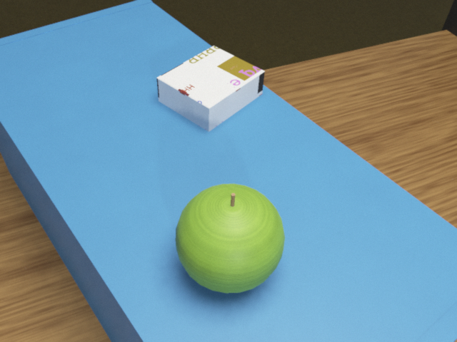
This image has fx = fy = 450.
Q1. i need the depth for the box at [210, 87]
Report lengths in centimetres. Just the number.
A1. 42.8

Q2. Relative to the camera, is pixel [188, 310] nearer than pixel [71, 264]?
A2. Yes

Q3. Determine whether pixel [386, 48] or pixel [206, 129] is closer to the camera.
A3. pixel [206, 129]

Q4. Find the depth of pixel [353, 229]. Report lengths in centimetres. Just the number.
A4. 35.5

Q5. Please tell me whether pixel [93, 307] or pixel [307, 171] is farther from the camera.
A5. pixel [93, 307]

